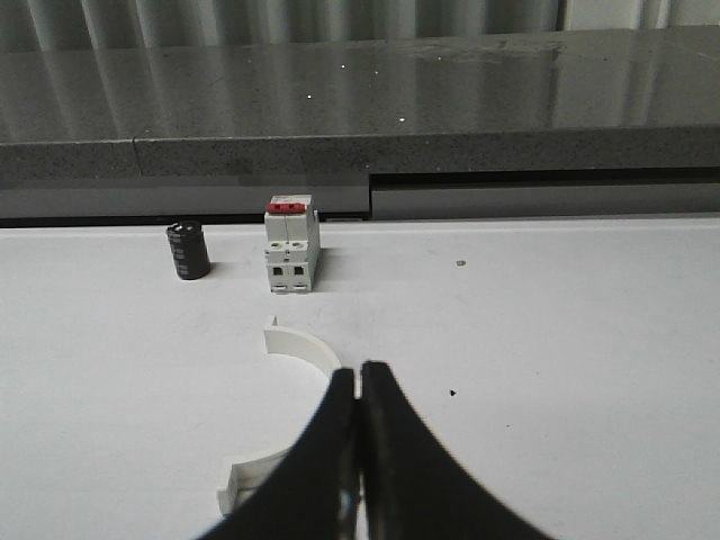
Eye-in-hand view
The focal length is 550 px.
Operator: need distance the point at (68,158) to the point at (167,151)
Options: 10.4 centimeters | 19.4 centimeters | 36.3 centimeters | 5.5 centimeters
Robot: 10.4 centimeters
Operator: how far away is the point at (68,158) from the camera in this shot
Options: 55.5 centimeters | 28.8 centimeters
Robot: 55.5 centimeters
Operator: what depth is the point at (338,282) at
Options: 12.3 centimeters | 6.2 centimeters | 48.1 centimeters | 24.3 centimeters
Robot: 48.1 centimeters
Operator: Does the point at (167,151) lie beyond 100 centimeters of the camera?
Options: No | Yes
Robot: No
